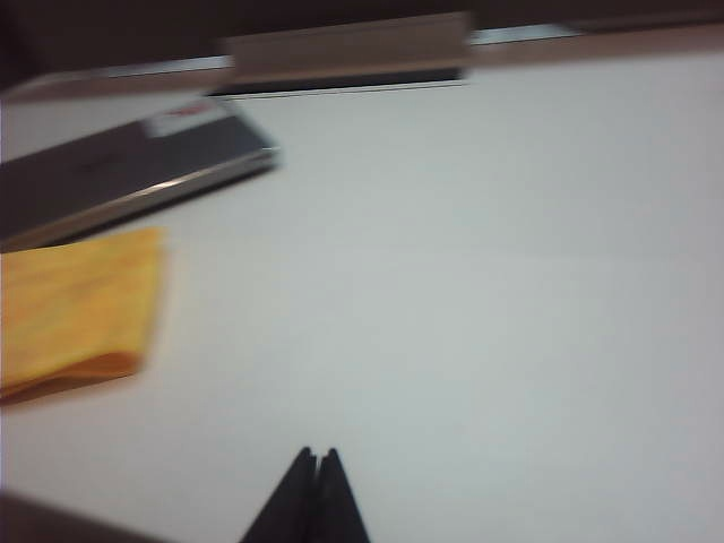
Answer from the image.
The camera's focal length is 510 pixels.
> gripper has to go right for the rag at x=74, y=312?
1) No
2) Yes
1
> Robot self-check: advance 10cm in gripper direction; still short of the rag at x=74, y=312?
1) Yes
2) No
1
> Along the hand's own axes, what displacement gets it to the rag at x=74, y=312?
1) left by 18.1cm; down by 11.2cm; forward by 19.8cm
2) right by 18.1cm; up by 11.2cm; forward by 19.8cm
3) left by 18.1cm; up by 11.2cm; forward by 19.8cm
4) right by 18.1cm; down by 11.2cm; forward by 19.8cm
1
